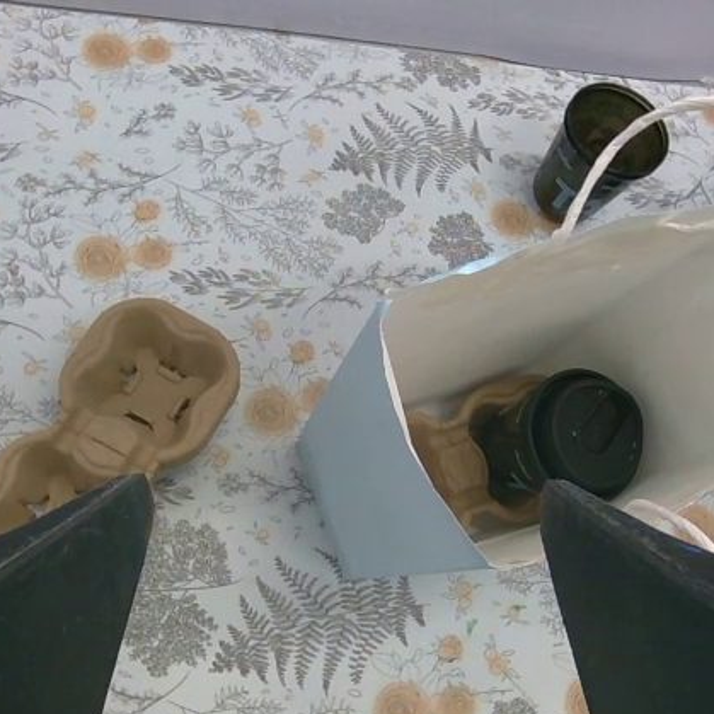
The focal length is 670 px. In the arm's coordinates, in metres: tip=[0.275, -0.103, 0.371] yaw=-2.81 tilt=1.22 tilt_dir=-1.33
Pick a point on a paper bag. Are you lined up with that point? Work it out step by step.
Paper bag: pixel (713, 310)
Going straight down, the gripper lands at: (238, 598)
Offset right in the image ≈ 0.228 m
Offset up in the image ≈ 0.138 m
Image right, in the arm's axes = (cos(yaw), sin(yaw)) = (cos(-2.81), sin(-2.81)) = (-0.946, -0.326)
Image up, in the arm's axes = (-sin(yaw), cos(yaw)) = (0.326, -0.946)
Move = offset right × image right + offset up × image up = 0.228 × (-0.946, -0.326) + 0.138 × (0.326, -0.946) = (-0.171, -0.205) m
New position = tip + move = (0.275, -0.103) + (-0.171, -0.205) = (0.104, -0.308) m
Distance to move = √((-0.171)² + (-0.205)²) = 0.267 m
Lined up (within 0.02 m)? 0.267 ≥ 0.02, so no
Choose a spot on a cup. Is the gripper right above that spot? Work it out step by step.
Cup: pixel (573, 430)
Going straight down, the gripper lands at: (238, 598)
Offset right in the image ≈ 0.193 m
Offset up in the image ≈ 0.096 m
Image right, in the arm's axes = (cos(yaw), sin(yaw)) = (cos(-2.81), sin(-2.81)) = (-0.946, -0.326)
Image up, in the arm's axes = (-sin(yaw), cos(yaw)) = (0.326, -0.946)
Move = offset right × image right + offset up × image up = 0.193 × (-0.946, -0.326) + 0.096 × (0.326, -0.946) = (-0.151, -0.154) m
New position = tip + move = (0.275, -0.103) + (-0.151, -0.154) = (0.124, -0.257) m
Distance to move = √((-0.151)² + (-0.154)²) = 0.216 m
Lined up (within 0.02 m)? 0.216 ≥ 0.02, so no
